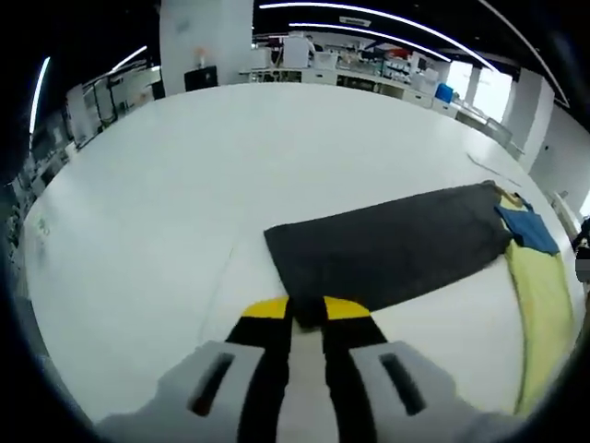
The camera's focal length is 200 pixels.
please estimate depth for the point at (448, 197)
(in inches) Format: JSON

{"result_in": 8.9}

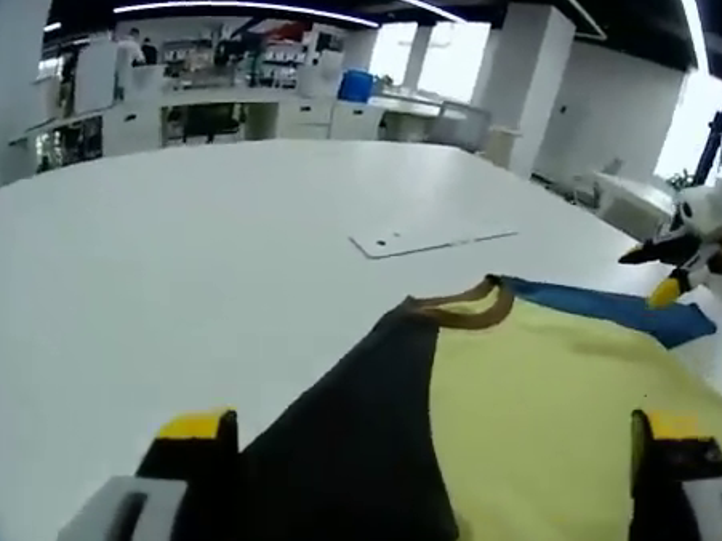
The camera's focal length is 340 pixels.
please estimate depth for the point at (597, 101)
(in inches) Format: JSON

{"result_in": 139.4}

